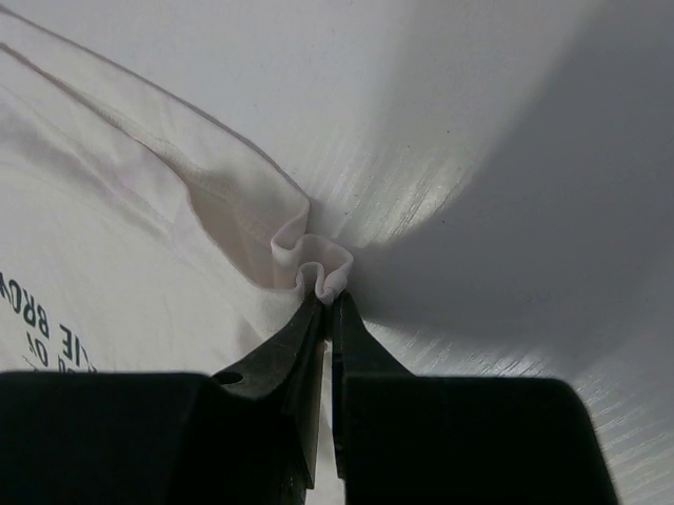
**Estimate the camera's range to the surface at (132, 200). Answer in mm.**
191mm.

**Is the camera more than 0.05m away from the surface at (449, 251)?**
Yes.

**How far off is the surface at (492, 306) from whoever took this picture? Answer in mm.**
122mm.

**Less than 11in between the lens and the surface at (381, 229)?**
Yes.

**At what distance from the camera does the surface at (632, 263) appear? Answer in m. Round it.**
0.10m.

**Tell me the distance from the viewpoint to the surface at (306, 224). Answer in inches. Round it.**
6in.

